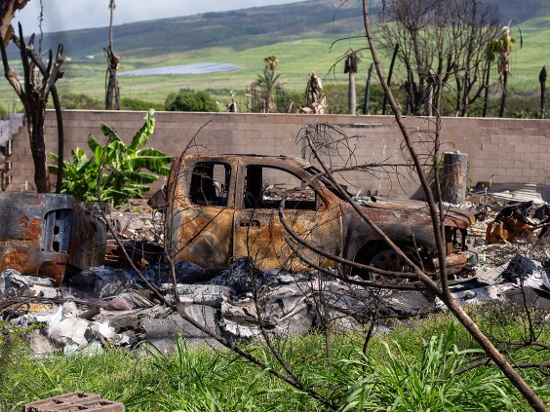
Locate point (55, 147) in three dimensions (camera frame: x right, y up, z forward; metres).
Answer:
(-5.40, 1.44, 21.04)

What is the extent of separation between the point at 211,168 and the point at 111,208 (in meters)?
7.51

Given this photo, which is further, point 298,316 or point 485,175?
point 485,175

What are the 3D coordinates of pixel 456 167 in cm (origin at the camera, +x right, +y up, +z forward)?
(399, 86, 1937)

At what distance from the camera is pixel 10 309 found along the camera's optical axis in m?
7.49

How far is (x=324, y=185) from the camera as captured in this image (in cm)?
942

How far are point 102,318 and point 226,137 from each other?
1356 centimetres

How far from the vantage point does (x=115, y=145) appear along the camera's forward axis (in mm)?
16800

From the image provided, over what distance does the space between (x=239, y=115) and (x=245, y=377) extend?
15.5 metres

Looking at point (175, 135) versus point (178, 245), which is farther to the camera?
point (175, 135)

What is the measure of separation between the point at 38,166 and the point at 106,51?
931 inches

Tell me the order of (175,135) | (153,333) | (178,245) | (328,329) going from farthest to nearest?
(175,135)
(178,245)
(153,333)
(328,329)

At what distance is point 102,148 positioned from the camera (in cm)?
1689

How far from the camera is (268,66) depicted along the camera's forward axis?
2494 inches

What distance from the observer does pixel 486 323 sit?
759 cm

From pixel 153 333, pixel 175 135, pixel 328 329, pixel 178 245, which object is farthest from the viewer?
pixel 175 135

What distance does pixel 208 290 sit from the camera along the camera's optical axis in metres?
8.20

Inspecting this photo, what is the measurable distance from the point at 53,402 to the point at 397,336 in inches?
129

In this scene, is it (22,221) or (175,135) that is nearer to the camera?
(22,221)

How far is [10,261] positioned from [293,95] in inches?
2718

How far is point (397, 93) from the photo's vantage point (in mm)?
57370

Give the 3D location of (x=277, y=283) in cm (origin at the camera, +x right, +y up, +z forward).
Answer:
(2, -75, 839)

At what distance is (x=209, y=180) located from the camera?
9.96m
